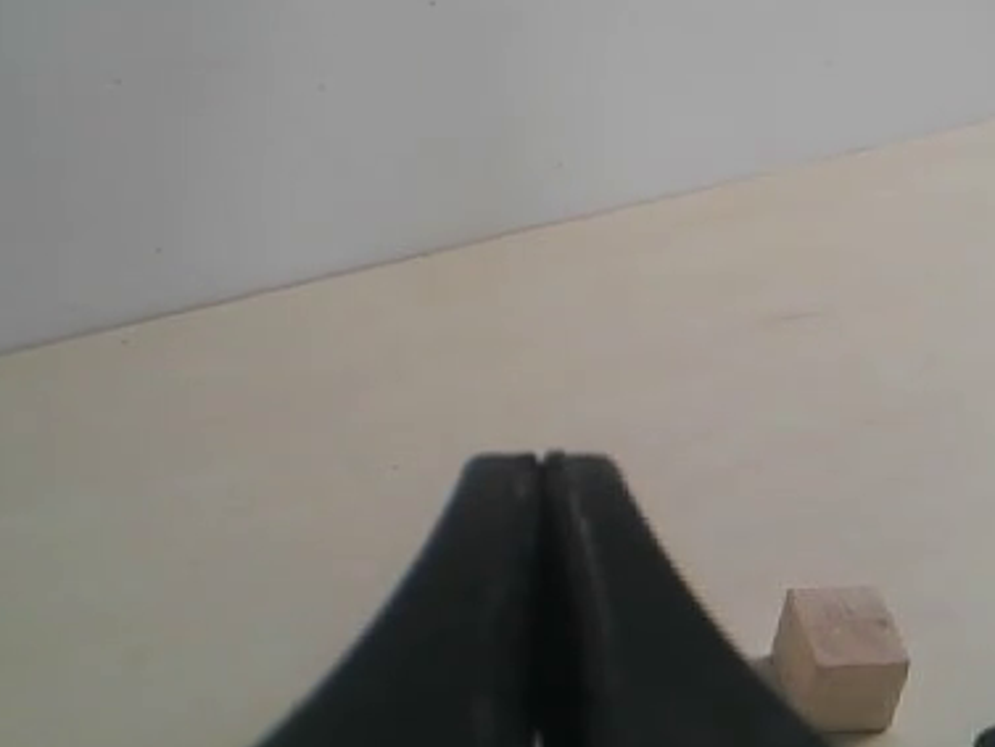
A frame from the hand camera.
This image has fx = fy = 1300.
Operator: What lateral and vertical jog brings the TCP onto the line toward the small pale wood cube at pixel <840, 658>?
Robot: For the TCP to aim directly at the small pale wood cube at pixel <840, 658>, the required in-plane correction is 4.5 inches right and 10.4 inches down.
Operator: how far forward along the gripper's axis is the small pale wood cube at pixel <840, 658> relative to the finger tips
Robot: Counting only the direction the gripper points, the small pale wood cube at pixel <840, 658> is ahead of the jaw tips by 12.0 inches.
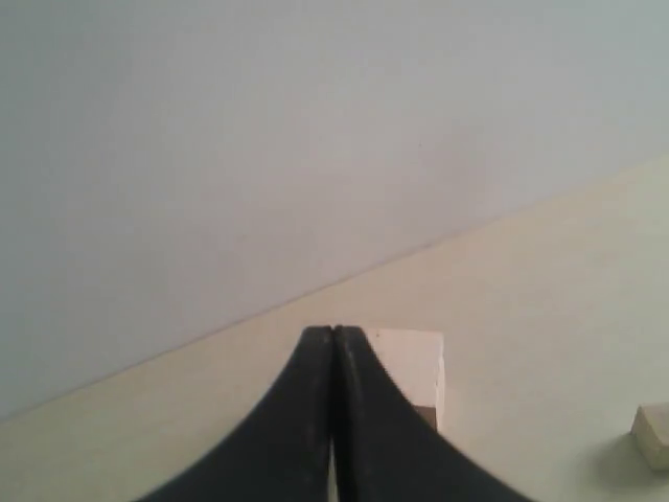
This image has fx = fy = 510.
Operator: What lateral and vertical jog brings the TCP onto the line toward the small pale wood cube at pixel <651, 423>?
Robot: For the TCP to aim directly at the small pale wood cube at pixel <651, 423>, the required in-plane correction is 10.1 inches right and 8.8 inches down.
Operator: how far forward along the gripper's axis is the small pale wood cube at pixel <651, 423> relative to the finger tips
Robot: Counting only the direction the gripper points, the small pale wood cube at pixel <651, 423> is ahead of the jaw tips by 9.4 inches.
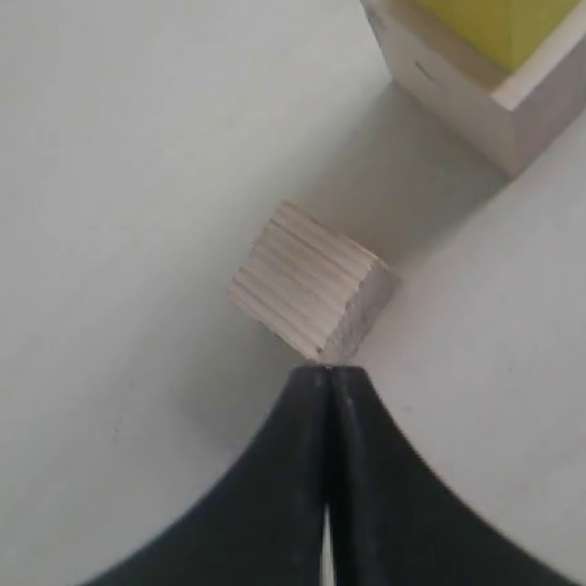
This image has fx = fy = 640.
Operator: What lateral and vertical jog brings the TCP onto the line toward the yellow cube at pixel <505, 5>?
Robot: For the TCP to aim directly at the yellow cube at pixel <505, 5>, the required in-plane correction is 1.9 inches right and 2.8 inches up.
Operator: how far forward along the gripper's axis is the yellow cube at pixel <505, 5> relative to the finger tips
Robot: Counting only the direction the gripper points, the yellow cube at pixel <505, 5> is ahead of the jaw tips by 3.7 inches.
